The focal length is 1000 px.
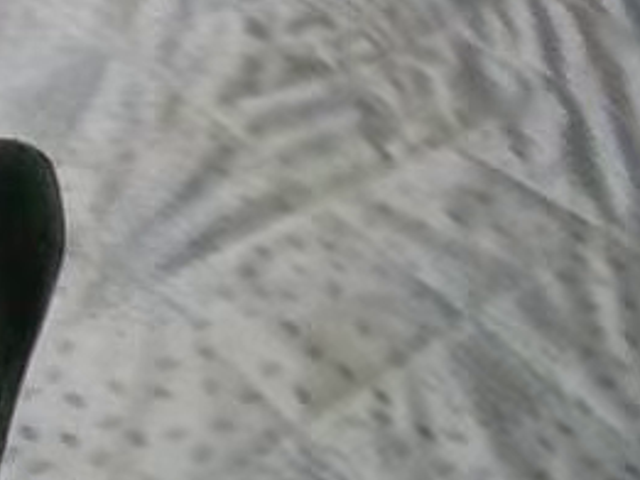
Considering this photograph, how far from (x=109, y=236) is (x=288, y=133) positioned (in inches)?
4.61

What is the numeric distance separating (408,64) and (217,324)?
0.234 metres

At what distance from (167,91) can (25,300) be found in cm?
45.7

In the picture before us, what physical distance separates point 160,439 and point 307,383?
61 mm

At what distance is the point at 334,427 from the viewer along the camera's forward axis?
1.262 ft

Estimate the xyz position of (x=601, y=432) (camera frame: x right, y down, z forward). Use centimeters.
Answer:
(10.8, 7.3, 39.3)

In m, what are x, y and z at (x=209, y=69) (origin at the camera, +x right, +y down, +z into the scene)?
(-0.063, -0.096, 0.560)

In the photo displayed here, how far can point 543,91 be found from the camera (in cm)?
57.2

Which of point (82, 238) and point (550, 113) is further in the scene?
point (550, 113)

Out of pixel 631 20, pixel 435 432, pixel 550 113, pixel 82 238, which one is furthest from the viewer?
pixel 631 20

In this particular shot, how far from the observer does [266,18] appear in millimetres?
608

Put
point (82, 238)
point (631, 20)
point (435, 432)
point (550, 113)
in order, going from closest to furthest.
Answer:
1. point (435, 432)
2. point (82, 238)
3. point (550, 113)
4. point (631, 20)

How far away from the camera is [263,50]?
0.581 m

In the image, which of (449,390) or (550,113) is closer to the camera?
(449,390)

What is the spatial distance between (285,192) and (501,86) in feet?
0.533

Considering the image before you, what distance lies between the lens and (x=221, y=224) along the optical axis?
46.4 cm

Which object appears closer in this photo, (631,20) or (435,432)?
(435,432)

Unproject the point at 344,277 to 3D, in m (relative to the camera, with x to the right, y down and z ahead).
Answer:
(0.011, 0.016, 0.444)

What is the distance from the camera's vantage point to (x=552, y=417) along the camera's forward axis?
0.396 meters

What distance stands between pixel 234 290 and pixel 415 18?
0.878ft

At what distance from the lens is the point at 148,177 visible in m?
0.484

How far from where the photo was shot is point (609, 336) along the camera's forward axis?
0.429m

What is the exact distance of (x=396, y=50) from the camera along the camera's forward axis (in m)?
0.593
